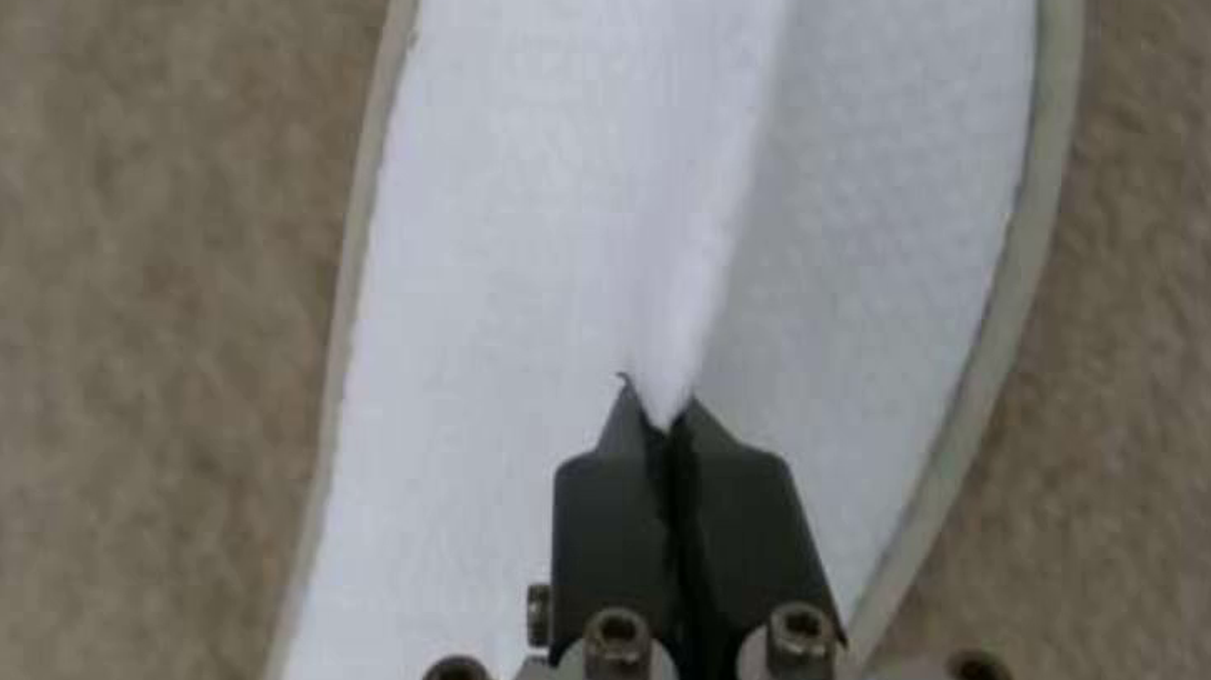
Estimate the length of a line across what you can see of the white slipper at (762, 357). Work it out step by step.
Actual size ~ 13.4 cm
Edges: (341, 271), (991, 404)
Apparent size = sqrt((991 - 341)**2 + (404 - 271)**2) = 663 px
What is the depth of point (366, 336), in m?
0.172
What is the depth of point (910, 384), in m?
0.151
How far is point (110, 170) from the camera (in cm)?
17.3
